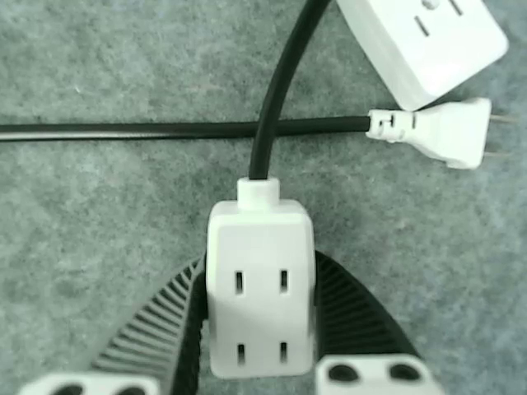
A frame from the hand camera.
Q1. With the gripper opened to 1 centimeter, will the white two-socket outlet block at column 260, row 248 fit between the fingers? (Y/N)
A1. N

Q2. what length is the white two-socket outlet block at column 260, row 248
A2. 5.6 centimeters

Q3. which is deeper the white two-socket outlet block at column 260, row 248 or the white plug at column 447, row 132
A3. the white plug

